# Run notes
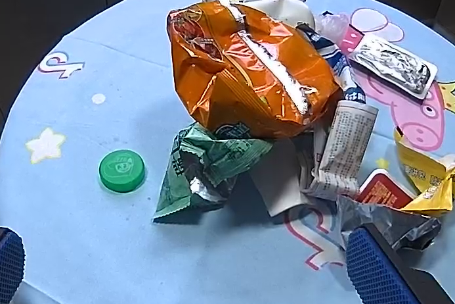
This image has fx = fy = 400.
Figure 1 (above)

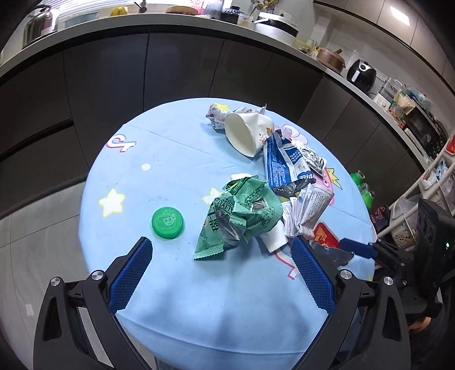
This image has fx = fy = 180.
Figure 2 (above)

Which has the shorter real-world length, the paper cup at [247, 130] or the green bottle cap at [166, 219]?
The green bottle cap
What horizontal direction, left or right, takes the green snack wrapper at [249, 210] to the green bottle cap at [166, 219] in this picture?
Left
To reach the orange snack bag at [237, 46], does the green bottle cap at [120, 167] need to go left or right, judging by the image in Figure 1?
Right
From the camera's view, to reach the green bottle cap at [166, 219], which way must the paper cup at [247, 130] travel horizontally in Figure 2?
Left
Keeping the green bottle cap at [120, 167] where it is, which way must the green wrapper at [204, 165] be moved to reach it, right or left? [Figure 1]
Left
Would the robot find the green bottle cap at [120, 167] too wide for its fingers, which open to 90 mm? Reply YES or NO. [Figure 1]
NO
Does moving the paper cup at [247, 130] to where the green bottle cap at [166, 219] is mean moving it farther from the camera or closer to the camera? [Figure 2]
Closer
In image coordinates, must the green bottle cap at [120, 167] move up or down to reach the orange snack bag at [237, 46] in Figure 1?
Up
